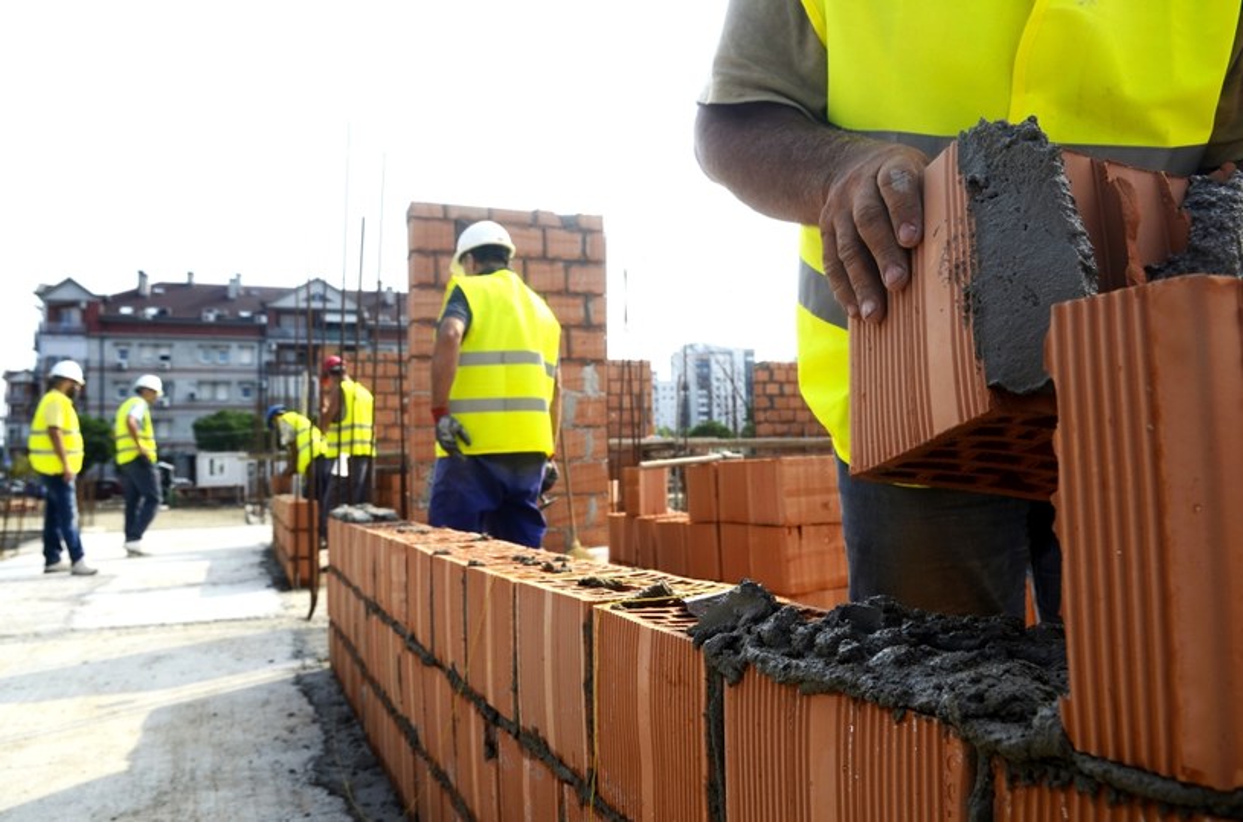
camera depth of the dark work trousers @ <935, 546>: 2.6 metres
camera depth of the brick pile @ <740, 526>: 4.9 metres
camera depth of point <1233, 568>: 1.9 metres
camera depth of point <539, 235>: 6.8 metres
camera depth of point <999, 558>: 2.7 metres
